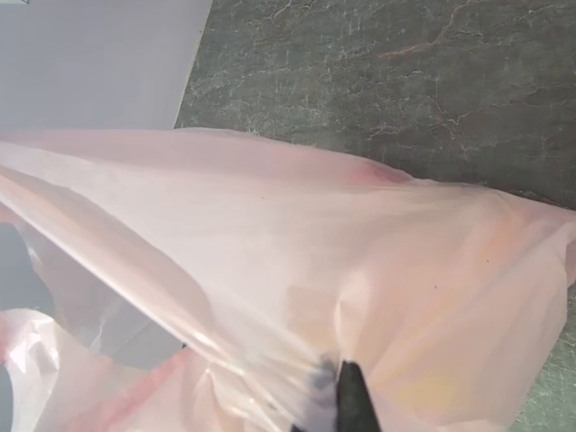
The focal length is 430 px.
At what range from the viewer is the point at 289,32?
0.60 meters

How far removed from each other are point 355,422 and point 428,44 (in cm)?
44.9

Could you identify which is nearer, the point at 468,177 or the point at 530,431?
the point at 530,431

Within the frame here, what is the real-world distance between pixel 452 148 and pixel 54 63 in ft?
1.98

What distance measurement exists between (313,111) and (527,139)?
0.875 ft

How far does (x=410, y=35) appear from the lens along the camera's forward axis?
46.2cm

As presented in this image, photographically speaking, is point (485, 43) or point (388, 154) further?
point (388, 154)

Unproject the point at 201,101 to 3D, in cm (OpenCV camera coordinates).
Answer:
(-14.4, -18.6, 72.4)

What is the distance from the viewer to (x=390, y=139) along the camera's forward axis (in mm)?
469

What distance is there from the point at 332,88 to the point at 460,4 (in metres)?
0.18

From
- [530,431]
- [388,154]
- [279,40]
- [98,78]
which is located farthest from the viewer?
[98,78]

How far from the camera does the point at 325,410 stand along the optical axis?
8.4cm

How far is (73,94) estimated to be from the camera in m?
0.70

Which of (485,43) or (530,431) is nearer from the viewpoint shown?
(530,431)

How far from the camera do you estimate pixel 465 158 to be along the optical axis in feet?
1.34

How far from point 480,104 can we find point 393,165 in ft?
0.36

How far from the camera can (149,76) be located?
761 millimetres

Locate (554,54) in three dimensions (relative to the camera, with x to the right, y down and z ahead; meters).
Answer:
(0.248, -0.140, 0.357)

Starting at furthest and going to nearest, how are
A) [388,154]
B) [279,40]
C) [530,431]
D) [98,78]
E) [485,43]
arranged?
[98,78] > [279,40] > [388,154] > [485,43] > [530,431]

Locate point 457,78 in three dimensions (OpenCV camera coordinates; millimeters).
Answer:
(180, -135, 419)

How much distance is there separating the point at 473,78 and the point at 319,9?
0.835 ft

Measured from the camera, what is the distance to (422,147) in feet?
1.45

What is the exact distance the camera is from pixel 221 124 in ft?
2.21
